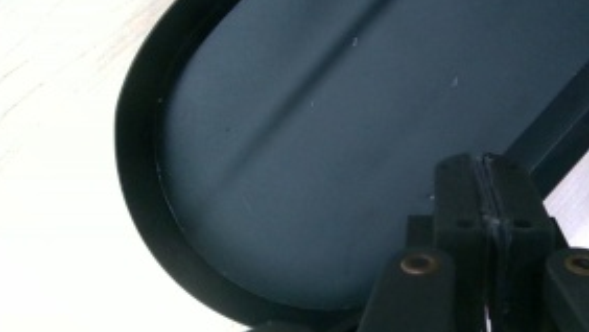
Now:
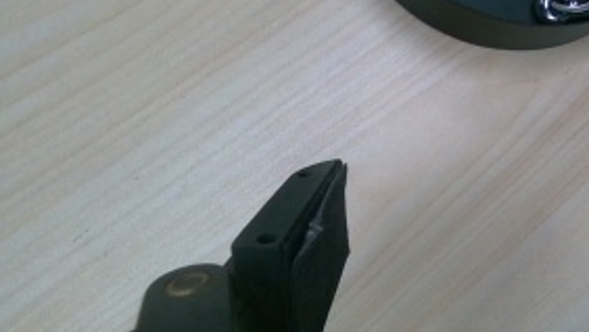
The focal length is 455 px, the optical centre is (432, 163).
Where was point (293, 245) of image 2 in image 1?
on the gripper
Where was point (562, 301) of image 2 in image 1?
out of view
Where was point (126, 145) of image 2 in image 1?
out of view
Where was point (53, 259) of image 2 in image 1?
out of view
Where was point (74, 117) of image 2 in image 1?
out of view
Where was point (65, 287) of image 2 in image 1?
out of view
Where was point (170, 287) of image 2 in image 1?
on the gripper
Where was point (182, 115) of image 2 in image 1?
out of view
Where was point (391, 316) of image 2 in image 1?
out of view
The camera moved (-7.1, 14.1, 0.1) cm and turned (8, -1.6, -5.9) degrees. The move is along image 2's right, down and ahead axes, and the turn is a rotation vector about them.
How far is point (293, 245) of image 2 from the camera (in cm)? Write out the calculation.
Match in image 1: it moves with the camera, so can't triangulate
Estimated depth ≈ 7.3 cm
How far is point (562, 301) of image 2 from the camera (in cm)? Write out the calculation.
Match in image 1: out of view, so can't triangulate
Estimated depth ≈ 19.2 cm
